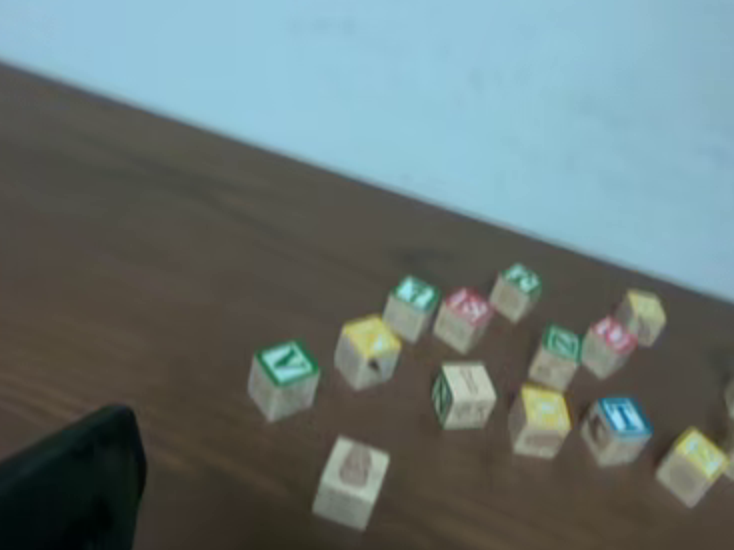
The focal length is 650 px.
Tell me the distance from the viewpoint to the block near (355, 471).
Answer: About 34.2 centimetres from the camera.
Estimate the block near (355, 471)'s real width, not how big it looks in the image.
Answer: 3.1 centimetres, roughly.
